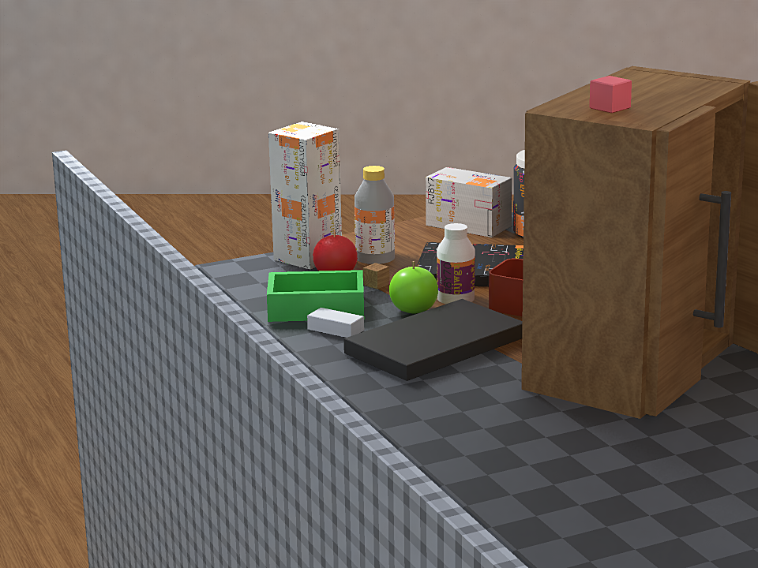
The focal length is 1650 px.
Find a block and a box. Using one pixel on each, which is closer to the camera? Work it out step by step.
Block: at (610, 94), depth ≈ 180.0 cm
Box: at (469, 200), depth ≈ 245.0 cm
Compare the depths: 180.0 < 245.0
Closer: block
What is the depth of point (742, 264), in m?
2.00
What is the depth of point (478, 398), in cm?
190.9
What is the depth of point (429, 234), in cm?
246.8
